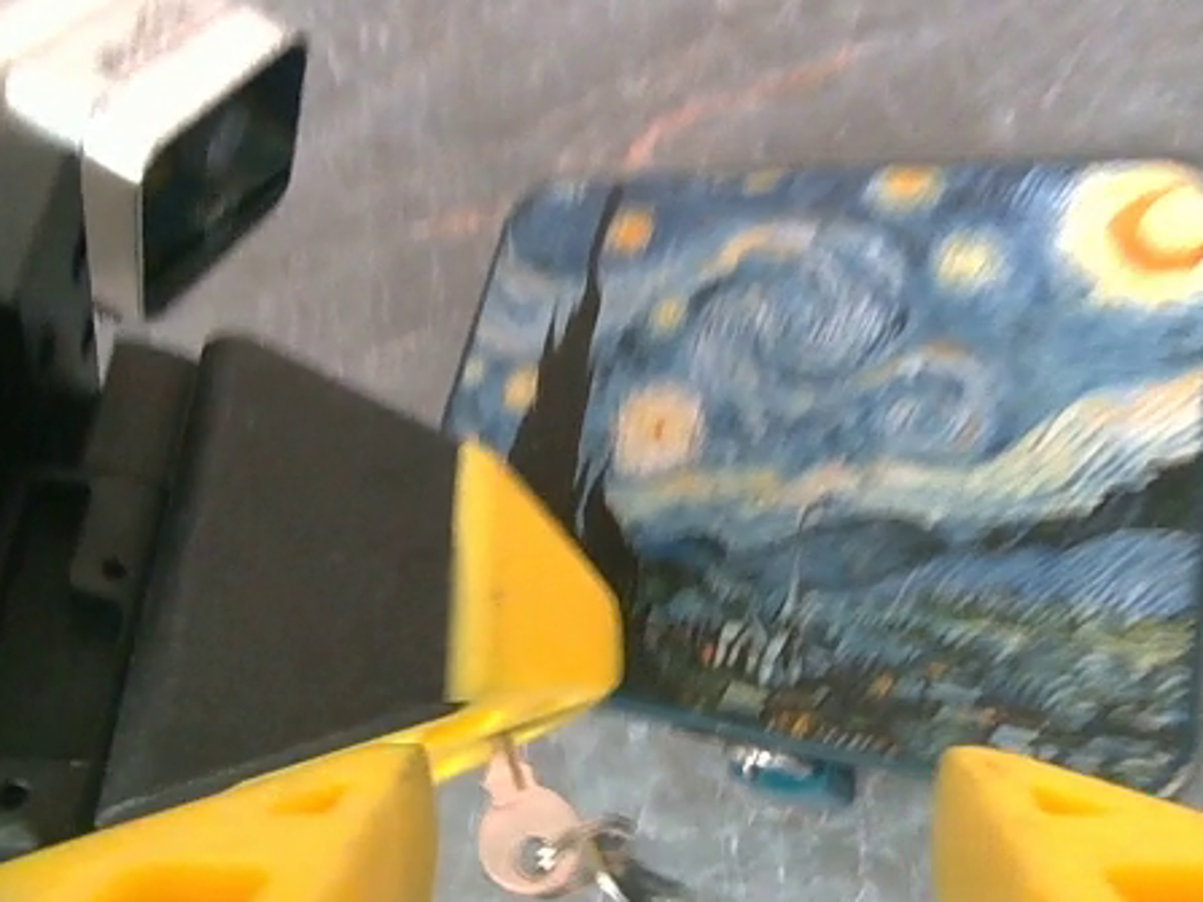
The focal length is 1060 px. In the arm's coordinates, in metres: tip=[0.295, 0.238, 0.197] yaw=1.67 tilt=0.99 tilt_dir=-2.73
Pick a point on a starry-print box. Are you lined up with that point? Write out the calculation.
Starry-print box: pixel (867, 429)
Going straight down, the gripper lands at: (1019, 874)
Error right in the image: about -0.008 m
Error up in the image: about 0.081 m
Image right, in the arm's axes = (cos(yaw), sin(yaw)) = (cos(1.67), sin(1.67)) = (-0.099, 0.995)
Image up, in the arm's axes = (-sin(yaw), cos(yaw)) = (-0.995, -0.099)
Move = error right * image right + error up * image up = -0.008 * (-0.099, 0.995) + 0.081 * (-0.995, -0.099) = (-0.080, -0.016) m
Goal = tip + move = (0.295, 0.238) + (-0.080, -0.016) = (0.215, 0.222) m
Length of the move = sqrt((-0.080)^2 + (-0.016)^2) = 0.082 m
Lined up (within 0.02 m)? 0.082 >= 0.02, so no
